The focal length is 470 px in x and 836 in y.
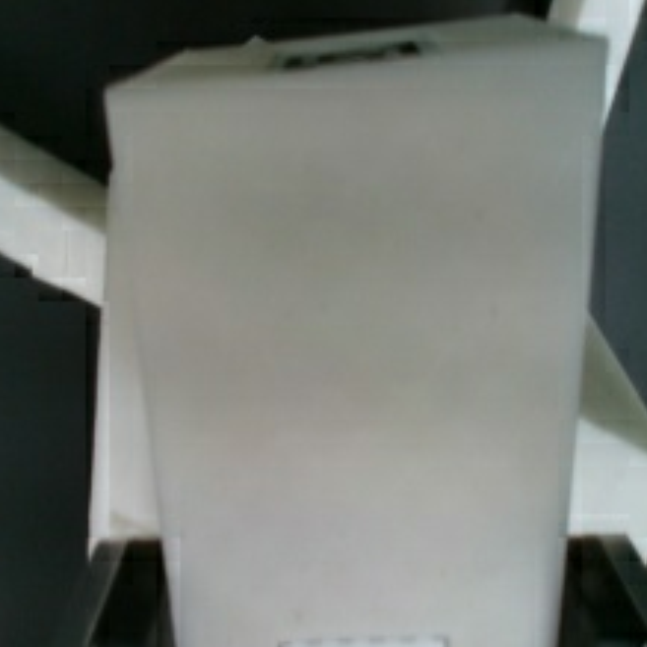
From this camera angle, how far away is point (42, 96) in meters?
0.22

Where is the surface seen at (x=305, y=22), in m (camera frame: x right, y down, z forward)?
(-0.008, -0.074, 0.203)

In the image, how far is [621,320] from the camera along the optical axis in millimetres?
228

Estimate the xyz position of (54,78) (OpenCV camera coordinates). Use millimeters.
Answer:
(-123, -63, 215)

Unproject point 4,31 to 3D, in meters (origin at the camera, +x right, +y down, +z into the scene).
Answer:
(-0.147, -0.076, 0.214)

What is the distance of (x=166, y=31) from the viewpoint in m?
0.21

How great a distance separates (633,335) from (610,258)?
2.9cm

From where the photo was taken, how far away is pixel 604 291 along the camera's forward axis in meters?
0.23

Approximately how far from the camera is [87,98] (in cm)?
21.6

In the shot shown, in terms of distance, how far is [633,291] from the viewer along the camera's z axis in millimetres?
223

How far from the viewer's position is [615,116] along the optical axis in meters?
0.20

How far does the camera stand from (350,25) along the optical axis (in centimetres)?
20.3

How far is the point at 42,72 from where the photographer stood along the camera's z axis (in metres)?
0.21
